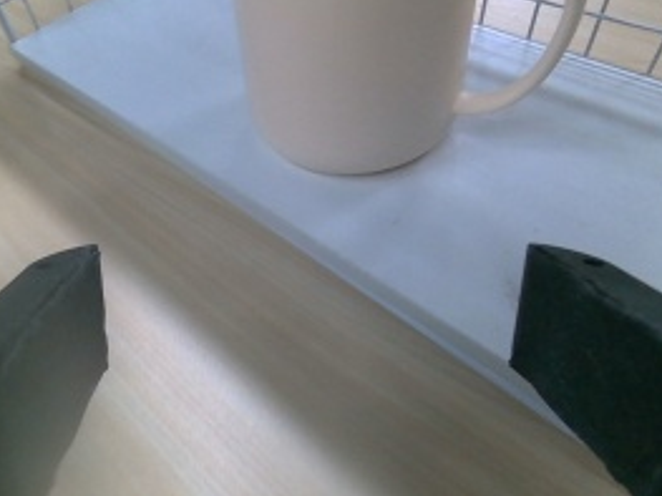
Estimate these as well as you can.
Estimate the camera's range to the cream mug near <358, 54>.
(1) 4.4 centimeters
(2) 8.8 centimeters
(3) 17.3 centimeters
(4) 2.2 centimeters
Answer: 3
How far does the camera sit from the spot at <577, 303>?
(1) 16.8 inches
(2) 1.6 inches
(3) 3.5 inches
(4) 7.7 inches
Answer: 3
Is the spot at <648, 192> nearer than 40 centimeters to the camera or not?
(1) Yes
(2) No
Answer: 1
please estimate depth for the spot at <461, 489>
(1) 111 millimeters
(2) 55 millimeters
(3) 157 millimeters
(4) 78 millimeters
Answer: 3
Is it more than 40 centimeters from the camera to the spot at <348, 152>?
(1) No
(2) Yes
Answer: 1
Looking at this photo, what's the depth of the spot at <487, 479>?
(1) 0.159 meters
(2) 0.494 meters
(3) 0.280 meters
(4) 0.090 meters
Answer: 1
